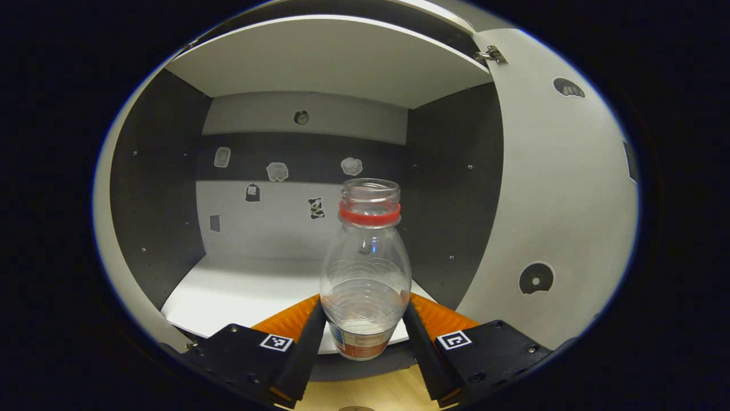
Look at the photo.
Prompt: How far away from the viewer does the surface at x=453, y=100 sit? Round it. Write numbers in words.
Response: Twenty-four centimetres.

Prompt: How far is the surface at x=337, y=196 from me, looking through this camera? Round it. Write numbers in words.
Response: Thirty-nine centimetres.

Prompt: What depth does the camera see the surface at x=412, y=216 at? Round it. Write numbers in words.
Response: Thirty-eight centimetres.

